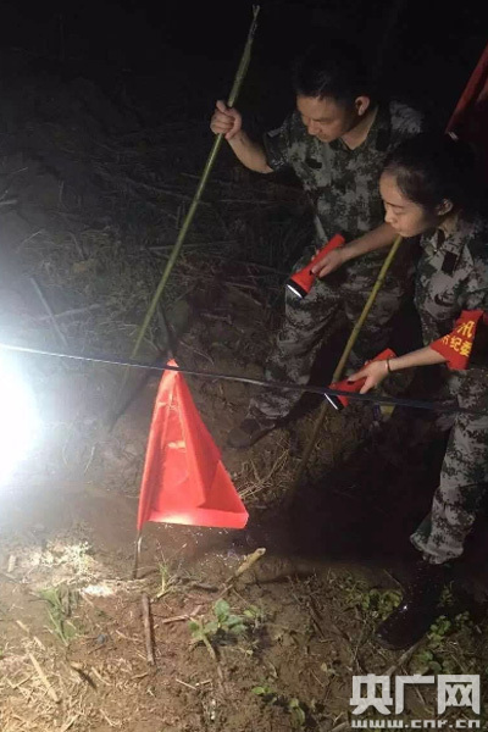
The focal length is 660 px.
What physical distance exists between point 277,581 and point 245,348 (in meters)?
2.34

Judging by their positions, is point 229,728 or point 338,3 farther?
point 338,3

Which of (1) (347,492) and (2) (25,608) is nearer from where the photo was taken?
(2) (25,608)

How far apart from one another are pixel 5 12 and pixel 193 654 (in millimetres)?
10248

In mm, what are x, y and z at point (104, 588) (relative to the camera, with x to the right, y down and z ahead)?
(-834, 1329, 3924)

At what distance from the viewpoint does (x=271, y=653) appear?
3.82 meters

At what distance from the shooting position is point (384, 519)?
4.86m

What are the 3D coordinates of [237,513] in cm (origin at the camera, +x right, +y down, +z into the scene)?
(-4, 87, 387)

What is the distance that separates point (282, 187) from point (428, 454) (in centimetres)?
396

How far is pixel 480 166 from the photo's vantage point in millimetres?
3572

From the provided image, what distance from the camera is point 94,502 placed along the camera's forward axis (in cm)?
447

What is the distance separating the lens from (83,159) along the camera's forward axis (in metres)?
7.66

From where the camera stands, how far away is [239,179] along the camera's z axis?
789 cm

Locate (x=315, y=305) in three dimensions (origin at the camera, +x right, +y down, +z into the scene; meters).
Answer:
(0.50, -0.42, 4.58)

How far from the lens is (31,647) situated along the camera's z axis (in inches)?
139

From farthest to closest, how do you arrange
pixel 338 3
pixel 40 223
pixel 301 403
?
pixel 338 3 > pixel 40 223 > pixel 301 403

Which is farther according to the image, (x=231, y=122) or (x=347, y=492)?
(x=347, y=492)

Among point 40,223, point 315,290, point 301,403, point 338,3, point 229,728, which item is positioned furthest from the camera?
point 338,3

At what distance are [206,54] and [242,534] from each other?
904 cm

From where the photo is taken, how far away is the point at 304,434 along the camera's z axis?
5.34m

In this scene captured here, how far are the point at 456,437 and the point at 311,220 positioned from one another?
4242 millimetres

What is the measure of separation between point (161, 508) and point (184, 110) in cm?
691

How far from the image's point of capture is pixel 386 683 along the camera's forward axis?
12.6 ft
